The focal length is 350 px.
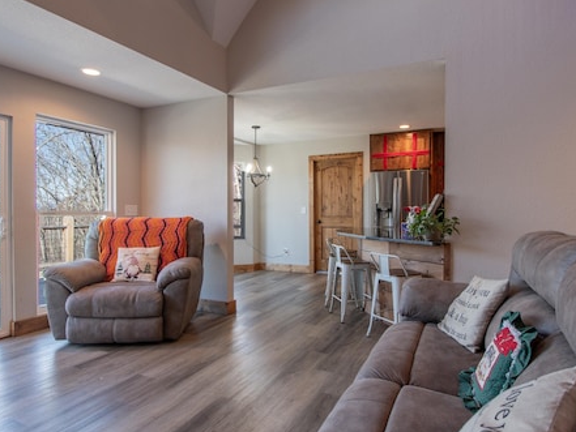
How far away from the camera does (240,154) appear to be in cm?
669

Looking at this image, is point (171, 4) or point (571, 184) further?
point (171, 4)

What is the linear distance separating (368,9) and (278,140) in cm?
341

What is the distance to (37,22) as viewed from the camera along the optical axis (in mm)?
2463

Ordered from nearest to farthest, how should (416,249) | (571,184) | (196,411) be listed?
(196,411)
(571,184)
(416,249)

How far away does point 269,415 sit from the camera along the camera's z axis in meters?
2.03

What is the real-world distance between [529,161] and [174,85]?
338 cm

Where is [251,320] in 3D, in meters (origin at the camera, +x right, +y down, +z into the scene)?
(-0.38, 1.11, 3.79)

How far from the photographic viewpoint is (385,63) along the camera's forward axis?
10.5ft

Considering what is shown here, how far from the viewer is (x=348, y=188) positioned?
6.31m

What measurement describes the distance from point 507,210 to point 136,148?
13.7 feet

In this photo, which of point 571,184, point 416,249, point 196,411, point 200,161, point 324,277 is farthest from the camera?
point 324,277

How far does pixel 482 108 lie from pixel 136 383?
11.0ft

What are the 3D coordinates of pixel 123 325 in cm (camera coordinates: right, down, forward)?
(-139, 93, 303)

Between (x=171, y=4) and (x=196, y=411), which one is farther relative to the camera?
(x=171, y=4)

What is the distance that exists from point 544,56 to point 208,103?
10.7 ft

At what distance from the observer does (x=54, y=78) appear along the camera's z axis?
3.62 m

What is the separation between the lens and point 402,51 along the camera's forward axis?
3.15 m

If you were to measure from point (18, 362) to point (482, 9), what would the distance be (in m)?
4.67

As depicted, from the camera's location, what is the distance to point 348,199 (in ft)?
20.7

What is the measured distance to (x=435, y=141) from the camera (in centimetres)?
569

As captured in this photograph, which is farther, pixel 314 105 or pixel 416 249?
pixel 314 105

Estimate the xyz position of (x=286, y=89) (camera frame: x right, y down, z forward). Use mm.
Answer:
(-9, -1359, 3794)
